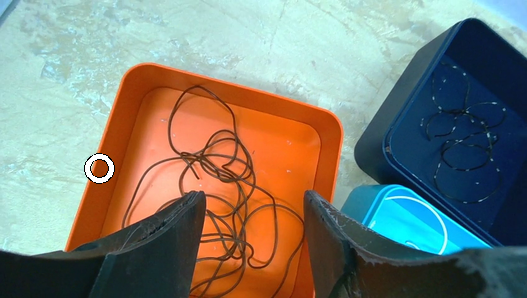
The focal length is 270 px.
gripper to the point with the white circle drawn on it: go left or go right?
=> Left
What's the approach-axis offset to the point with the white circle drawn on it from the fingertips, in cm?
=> About 4.1 cm
